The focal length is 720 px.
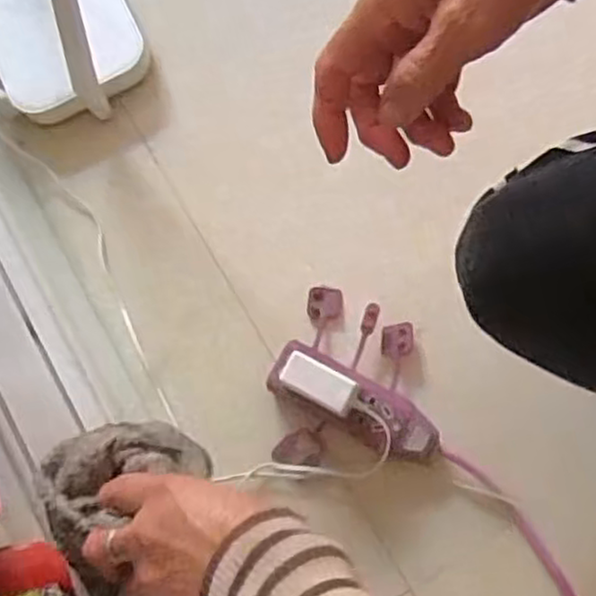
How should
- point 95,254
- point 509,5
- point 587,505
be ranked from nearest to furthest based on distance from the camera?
point 509,5 < point 587,505 < point 95,254

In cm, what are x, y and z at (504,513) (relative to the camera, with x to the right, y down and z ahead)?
(15.9, 16.5, 54.8)

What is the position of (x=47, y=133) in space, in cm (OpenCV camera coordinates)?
(-22.4, -14.9, 66.2)

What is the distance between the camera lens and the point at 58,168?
65.6cm

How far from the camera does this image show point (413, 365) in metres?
0.578

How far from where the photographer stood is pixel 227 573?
1.121 feet

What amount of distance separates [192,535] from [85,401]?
18.9 cm

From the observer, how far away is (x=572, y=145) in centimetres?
40.1

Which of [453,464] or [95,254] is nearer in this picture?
[453,464]

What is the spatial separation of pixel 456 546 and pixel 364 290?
0.219 m

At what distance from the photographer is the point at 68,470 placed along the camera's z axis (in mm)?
447

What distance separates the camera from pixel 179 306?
2.039 ft

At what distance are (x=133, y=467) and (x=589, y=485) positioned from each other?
33.6cm

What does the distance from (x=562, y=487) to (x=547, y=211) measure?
0.258m

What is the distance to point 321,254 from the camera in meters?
0.622

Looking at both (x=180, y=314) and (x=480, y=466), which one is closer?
(x=480, y=466)

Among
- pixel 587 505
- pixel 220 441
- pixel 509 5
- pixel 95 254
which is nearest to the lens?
pixel 509 5

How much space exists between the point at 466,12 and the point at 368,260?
35.5 centimetres

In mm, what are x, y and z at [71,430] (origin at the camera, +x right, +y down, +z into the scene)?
(-157, 92, 514)

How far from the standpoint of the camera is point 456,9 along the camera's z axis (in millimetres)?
266

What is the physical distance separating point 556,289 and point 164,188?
376mm

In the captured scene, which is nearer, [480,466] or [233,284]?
[480,466]

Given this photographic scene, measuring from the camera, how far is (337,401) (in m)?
0.518
